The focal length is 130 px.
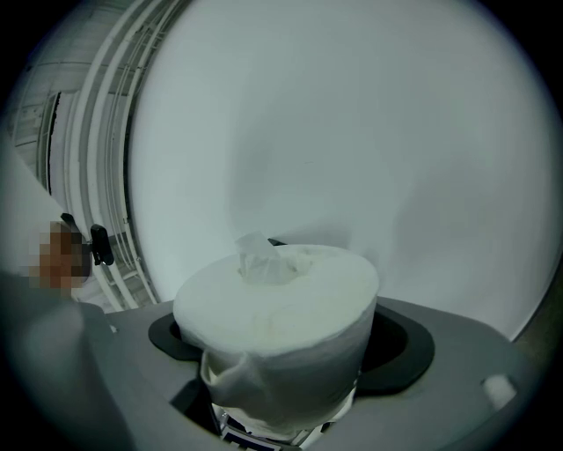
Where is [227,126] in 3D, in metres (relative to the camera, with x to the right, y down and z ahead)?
(-0.099, -0.182, 0.198)

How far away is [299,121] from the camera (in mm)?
158

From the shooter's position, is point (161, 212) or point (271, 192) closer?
point (271, 192)

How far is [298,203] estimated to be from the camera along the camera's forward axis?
194 millimetres

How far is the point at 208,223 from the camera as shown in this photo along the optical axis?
0.28 meters

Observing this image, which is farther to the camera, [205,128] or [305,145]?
[205,128]

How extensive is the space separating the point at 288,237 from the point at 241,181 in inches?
4.92

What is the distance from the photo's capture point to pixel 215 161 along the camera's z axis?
226 mm

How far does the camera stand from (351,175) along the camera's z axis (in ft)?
0.52

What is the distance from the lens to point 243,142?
19.6 centimetres

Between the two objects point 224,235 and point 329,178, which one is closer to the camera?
point 329,178

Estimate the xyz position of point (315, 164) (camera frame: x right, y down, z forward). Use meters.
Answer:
(0.046, -0.085, 0.169)

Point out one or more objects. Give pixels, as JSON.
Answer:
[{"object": "full white toilet paper roll", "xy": [277, 308]}]

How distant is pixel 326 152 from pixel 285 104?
9.9cm

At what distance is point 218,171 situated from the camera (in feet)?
0.75

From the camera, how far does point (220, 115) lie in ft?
0.65

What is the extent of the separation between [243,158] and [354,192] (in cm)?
18.1

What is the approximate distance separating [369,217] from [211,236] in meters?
0.31
